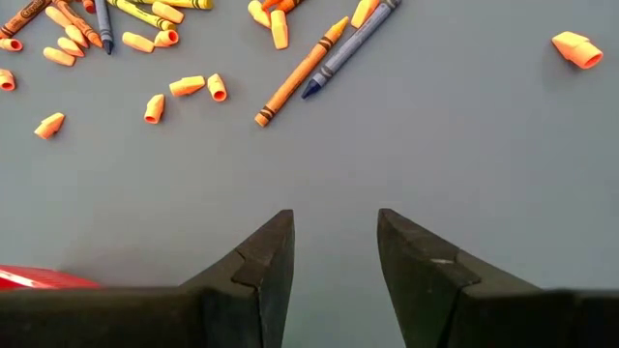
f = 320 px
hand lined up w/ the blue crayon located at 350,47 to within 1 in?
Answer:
no
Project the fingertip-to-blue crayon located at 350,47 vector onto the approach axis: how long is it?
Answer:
4.9 in
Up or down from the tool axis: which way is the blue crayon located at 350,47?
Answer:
up
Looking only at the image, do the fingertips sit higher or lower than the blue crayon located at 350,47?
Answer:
lower
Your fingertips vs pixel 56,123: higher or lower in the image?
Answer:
lower
